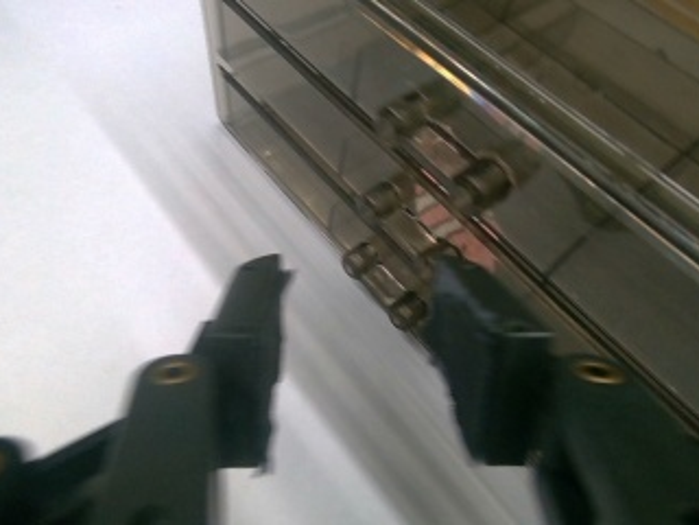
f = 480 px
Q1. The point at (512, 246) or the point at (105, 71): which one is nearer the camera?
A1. the point at (512, 246)

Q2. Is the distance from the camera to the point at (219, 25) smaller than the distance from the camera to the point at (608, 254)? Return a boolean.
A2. false

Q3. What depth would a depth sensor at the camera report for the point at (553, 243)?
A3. about 107 millimeters

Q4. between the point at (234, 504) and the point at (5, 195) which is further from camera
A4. the point at (5, 195)

